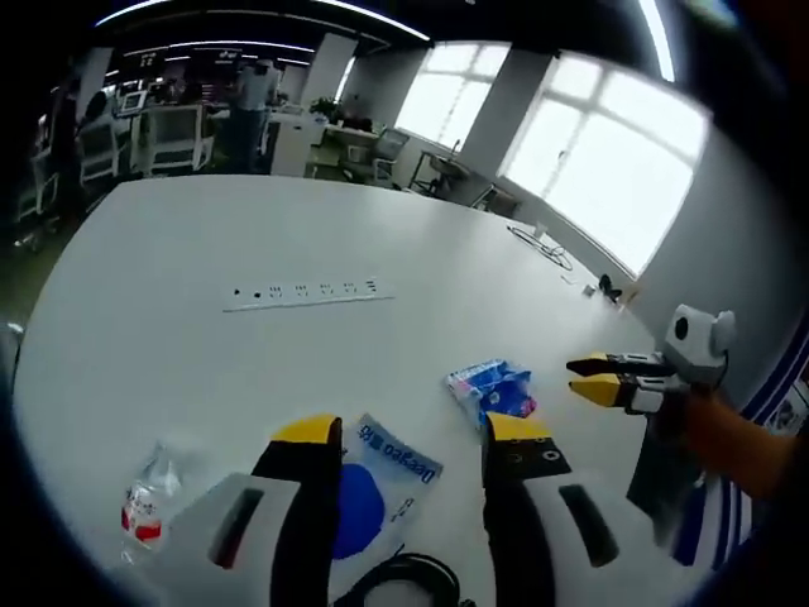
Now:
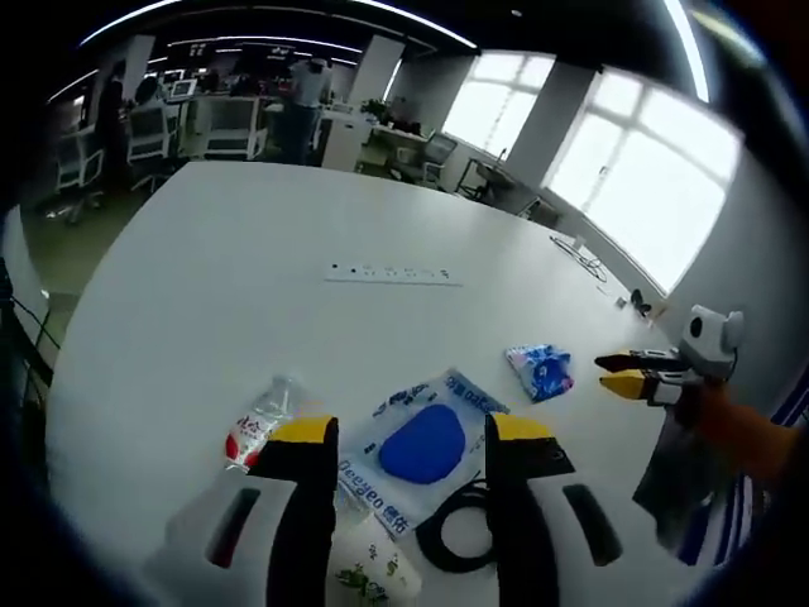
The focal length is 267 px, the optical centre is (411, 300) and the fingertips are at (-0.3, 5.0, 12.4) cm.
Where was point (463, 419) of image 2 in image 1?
[381, 480]
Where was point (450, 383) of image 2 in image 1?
[365, 435]
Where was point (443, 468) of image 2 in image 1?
[358, 540]
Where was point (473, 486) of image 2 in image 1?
[400, 558]
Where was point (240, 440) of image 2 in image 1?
[129, 512]
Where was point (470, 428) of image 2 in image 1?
[391, 489]
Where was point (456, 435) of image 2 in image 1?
[374, 501]
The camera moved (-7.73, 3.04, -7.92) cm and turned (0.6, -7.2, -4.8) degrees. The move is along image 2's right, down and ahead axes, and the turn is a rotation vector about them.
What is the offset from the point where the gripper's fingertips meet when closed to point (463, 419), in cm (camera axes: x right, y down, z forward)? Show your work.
Same point in image 1: (381, 480)
Lens distortion: too large to triangulate
Estimated depth ≈ 29.4 cm
Right of the camera ≈ 6.2 cm
Down from the camera ≈ 14.2 cm
Offset = (right, down, depth) - fingertips = (6.2, 14.2, 29.4) - (-0.3, 5.0, 12.4) = (6.5, 9.2, 17.0) cm
Between the fingers? no
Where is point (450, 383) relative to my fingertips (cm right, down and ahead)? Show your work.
Same point in image 1: (365, 435)
Lens distortion: too large to triangulate
Estimated depth ≈ 32.9 cm
Right of the camera ≈ 5.0 cm
Down from the camera ≈ 10.7 cm
Offset = (right, down, depth) - fingertips = (5.0, 10.7, 32.9) - (-0.3, 5.0, 12.4) = (5.3, 5.7, 20.5) cm
Between the fingers? no
